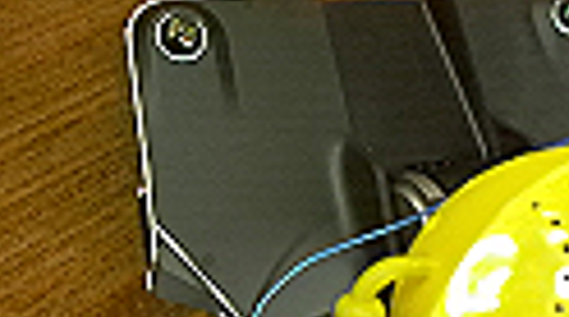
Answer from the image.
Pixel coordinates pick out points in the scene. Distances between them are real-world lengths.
[request] how far apart the point at (566, 75) and the point at (240, 11)
[reply] 0.464 m.
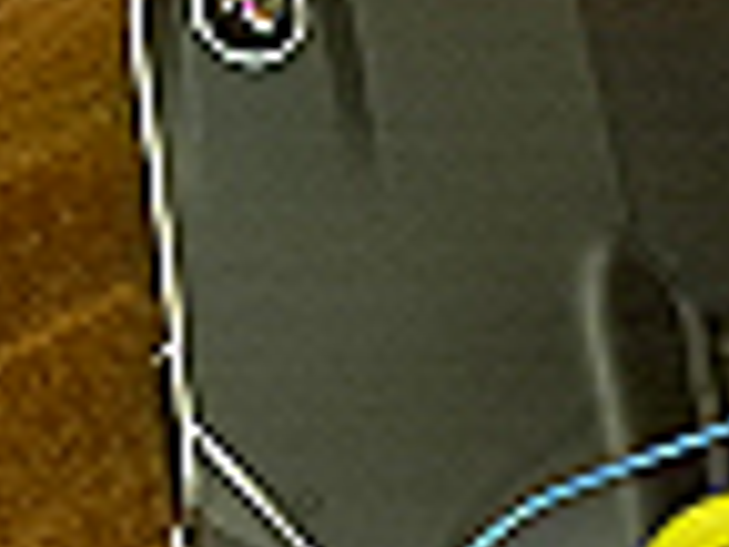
[request] how far apart the point at (136, 410) and the point at (349, 96)
[reply] 0.365 m.
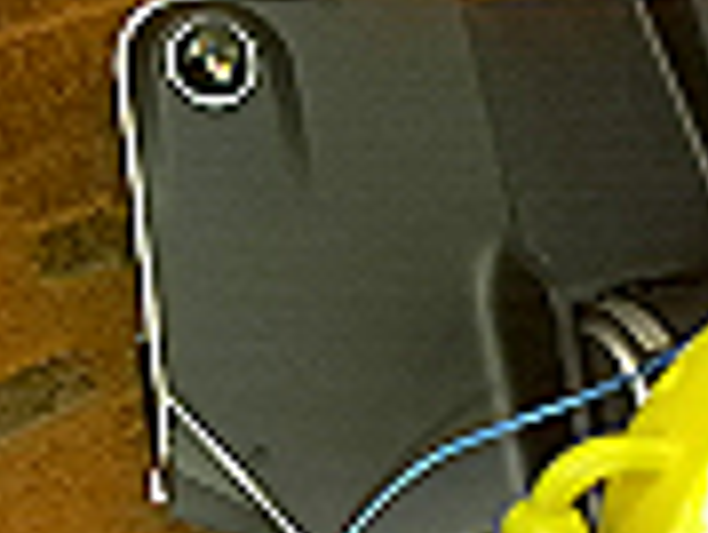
[request] how far apart the point at (497, 433) and the point at (35, 59)
[reply] 0.582 m.
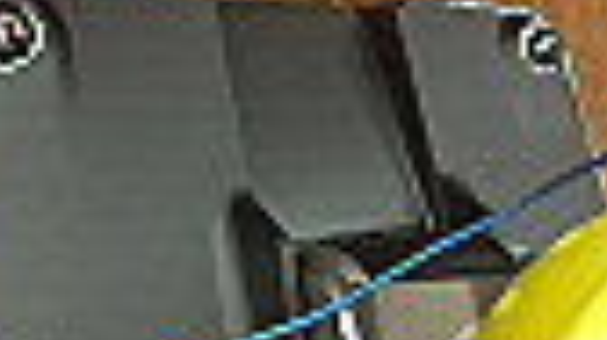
[request] how far apart the point at (249, 271) and the point at (509, 242)
[reply] 0.273 m.
